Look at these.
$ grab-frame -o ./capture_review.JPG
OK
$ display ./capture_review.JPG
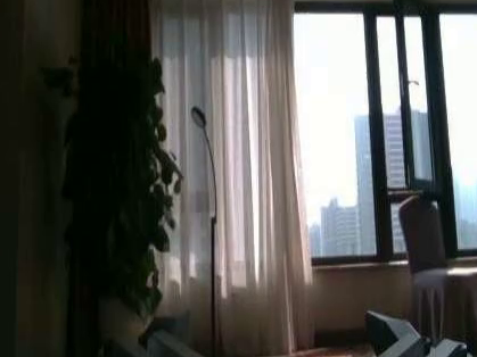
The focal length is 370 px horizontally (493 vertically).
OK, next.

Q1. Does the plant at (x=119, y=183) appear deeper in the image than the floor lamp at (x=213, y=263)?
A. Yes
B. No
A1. B.

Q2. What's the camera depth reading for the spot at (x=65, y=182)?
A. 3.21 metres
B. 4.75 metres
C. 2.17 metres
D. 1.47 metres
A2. C.

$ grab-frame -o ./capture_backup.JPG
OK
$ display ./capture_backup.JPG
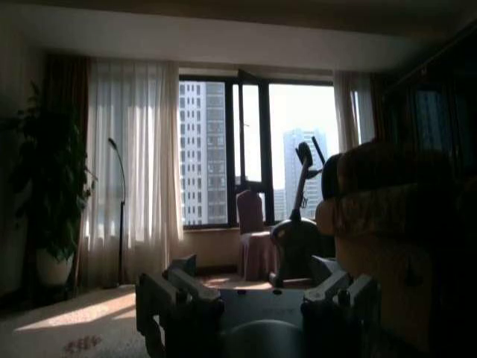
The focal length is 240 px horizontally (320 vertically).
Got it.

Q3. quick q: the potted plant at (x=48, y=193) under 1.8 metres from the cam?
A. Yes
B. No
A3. B.

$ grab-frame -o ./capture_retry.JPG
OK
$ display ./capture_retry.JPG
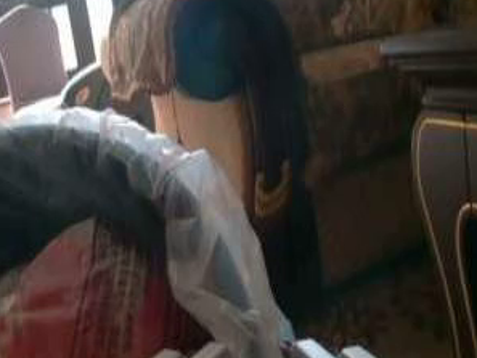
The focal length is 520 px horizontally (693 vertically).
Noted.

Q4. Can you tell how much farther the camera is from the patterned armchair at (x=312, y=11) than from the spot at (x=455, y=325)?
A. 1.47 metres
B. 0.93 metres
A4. B.

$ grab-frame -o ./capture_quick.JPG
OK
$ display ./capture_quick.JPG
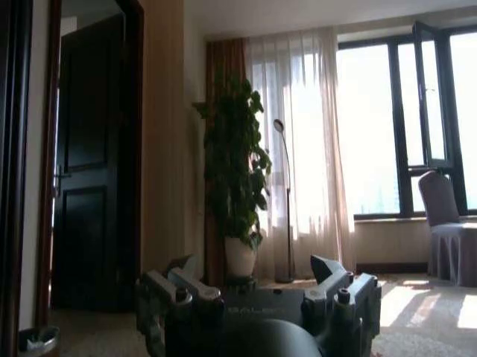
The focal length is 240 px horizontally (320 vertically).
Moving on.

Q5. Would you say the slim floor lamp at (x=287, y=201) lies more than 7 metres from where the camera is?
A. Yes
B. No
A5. B.

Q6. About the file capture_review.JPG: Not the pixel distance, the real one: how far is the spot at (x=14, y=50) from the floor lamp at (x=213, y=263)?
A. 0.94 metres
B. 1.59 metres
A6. B.

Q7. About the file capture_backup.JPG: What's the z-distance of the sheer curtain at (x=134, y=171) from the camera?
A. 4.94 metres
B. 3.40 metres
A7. B.

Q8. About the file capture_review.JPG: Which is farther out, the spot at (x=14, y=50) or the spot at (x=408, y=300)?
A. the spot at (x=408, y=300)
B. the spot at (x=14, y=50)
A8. A.

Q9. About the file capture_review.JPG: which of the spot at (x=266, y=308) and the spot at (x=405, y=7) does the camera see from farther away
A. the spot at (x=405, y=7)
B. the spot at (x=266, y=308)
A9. A.

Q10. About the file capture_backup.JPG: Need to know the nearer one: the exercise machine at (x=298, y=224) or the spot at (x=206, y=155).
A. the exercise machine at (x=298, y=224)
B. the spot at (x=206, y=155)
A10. A.

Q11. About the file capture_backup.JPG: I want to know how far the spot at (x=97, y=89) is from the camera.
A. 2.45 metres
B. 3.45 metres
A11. B.

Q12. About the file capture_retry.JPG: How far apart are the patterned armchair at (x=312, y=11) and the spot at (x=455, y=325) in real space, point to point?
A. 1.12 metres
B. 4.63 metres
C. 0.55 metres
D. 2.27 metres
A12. A.

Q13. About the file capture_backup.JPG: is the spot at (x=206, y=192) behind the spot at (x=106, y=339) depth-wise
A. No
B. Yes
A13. B.

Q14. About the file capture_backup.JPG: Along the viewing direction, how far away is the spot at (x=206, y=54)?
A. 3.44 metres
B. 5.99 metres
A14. A.

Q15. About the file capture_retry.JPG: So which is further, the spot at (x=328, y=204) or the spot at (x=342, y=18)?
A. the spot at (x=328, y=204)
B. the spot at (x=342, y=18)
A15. B.

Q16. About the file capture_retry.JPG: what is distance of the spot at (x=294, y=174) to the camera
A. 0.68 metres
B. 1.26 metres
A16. B.

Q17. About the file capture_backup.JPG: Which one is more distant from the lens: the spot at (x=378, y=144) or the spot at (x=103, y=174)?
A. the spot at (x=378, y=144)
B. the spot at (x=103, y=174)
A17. B.

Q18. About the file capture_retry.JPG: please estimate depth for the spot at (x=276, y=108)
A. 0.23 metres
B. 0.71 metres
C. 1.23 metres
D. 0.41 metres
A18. C.

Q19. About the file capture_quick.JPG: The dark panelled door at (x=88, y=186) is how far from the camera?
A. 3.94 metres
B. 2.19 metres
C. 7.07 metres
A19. B.

